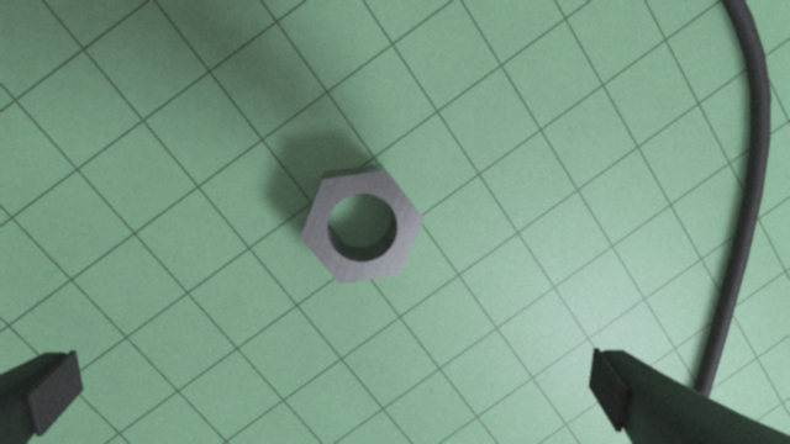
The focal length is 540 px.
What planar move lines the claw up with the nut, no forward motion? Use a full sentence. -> For a straight-on approach to the nut, shift the end effector 0.6 cm right and 0.5 cm up.
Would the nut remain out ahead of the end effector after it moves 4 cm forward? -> yes
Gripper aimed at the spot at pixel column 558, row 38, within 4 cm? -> no
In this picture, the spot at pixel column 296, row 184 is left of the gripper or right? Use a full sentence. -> To bring the tool in line with the spot at pixel column 296, row 184, nudge it left.
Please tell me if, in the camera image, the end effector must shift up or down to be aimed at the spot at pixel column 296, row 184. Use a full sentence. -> In the wrist camera frame, the gripper points at the spot at pixel column 296, row 184 by going up.
